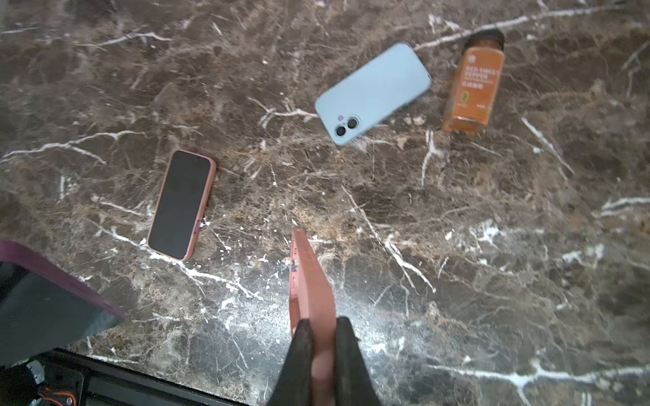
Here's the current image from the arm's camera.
### does the point at (x=179, y=297) sit closer to the lens than the empty salmon-pink soft case at (x=311, y=281) does
no

### Which is farther out, the point at (x=584, y=280) or the point at (x=164, y=259)? Answer in a sentence.
The point at (x=164, y=259), it's more distant.

### Tell me the distance from the viewpoint to the point at (x=215, y=267). Answer in a sentence.
It's about 33.4 cm away.

### Estimate depth: the point at (x=479, y=197). Tell me briefly.
28.7 cm.

### what depth is the point at (x=310, y=376) at
Answer in a sentence.
It's 6.9 cm away.

### What's the as-the-crow-flies distance from the empty salmon-pink soft case at (x=311, y=281) to the point at (x=179, y=297)? Answer in a sentence.
It comes to 33.3 cm.

